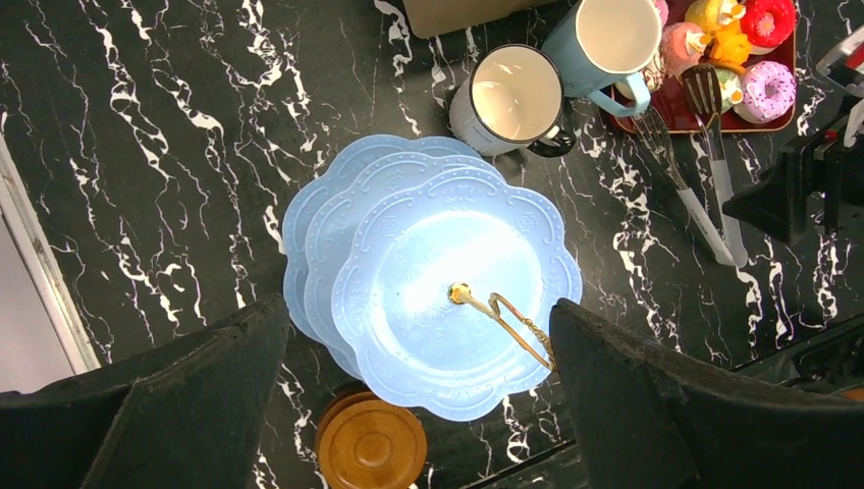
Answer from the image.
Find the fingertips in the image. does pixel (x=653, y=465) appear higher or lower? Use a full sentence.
Pixel (x=653, y=465) is lower in the image.
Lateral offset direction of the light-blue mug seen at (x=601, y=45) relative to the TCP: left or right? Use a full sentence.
Relative to the gripper, the light-blue mug seen at (x=601, y=45) is on the right.
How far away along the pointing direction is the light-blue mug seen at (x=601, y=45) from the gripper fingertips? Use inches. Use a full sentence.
The forward distance from the fingertips along the gripper's axis to the light-blue mug seen at (x=601, y=45) is 12.0 inches.
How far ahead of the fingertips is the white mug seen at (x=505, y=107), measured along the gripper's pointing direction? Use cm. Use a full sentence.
To be level with the white mug seen at (x=505, y=107), the gripper must still advance 26.4 centimetres.
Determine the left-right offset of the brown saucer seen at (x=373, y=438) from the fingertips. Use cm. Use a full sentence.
Measured sideways from the fingers, the position of the brown saucer seen at (x=373, y=438) is 5.0 centimetres to the left.
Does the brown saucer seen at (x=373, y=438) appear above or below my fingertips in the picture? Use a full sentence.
The brown saucer seen at (x=373, y=438) appears below the fingertips in the picture.
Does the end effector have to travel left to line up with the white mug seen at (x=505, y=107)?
Nope.
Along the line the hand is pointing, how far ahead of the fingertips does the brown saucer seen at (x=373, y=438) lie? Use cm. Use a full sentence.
The along-axis distance from the fingertips to the brown saucer seen at (x=373, y=438) works out to 5.7 centimetres.
